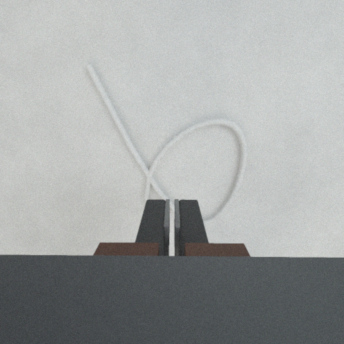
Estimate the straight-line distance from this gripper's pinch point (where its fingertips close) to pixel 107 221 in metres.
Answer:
0.172

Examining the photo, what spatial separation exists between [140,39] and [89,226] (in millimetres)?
238

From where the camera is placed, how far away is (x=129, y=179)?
0.219 metres

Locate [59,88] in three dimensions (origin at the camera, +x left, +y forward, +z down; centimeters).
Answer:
(12.0, 18.5, -9.0)

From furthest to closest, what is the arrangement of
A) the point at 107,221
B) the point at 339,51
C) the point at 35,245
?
the point at 35,245
the point at 107,221
the point at 339,51

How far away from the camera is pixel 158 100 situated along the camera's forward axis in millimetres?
184

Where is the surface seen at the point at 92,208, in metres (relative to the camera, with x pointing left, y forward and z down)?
(0.108, 0.237, 0.050)

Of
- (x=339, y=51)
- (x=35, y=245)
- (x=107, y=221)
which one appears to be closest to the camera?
(x=339, y=51)

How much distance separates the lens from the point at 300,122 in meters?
0.186

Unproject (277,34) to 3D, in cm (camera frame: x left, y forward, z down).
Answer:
(-9.8, 16.0, -12.8)

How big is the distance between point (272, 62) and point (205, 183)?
0.141m

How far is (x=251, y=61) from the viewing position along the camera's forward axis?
0.168 m

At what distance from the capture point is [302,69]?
169 millimetres

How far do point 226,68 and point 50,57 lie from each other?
17.8 centimetres

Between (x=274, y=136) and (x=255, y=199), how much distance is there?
8.1 centimetres

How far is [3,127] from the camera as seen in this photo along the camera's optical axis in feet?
0.664

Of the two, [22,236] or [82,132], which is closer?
[82,132]

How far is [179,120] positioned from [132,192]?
10.8 cm

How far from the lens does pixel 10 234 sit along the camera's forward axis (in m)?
0.260

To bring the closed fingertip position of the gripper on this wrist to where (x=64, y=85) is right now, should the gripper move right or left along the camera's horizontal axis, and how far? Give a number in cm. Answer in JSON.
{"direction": "left", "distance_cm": 11.5}

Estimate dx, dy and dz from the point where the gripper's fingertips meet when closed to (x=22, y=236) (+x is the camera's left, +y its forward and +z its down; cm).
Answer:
(22.6, 15.5, 7.1)

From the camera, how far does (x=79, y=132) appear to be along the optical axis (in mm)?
200

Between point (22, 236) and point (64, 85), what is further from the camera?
point (22, 236)

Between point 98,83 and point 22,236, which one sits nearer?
point 98,83

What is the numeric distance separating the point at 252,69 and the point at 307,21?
57mm

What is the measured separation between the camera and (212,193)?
8.70 inches

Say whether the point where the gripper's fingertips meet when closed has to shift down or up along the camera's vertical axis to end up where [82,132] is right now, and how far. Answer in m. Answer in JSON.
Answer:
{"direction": "up", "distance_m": 0.073}
